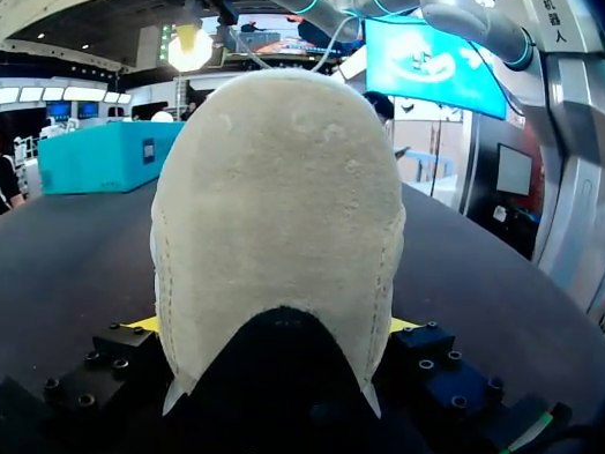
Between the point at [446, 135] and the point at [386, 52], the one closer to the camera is the point at [386, 52].
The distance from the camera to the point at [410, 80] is 130 centimetres.
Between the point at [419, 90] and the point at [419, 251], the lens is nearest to the point at [419, 251].
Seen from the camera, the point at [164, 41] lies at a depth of 378 centimetres.
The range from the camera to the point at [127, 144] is 36 centimetres.
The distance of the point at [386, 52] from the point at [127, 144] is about 168 centimetres.
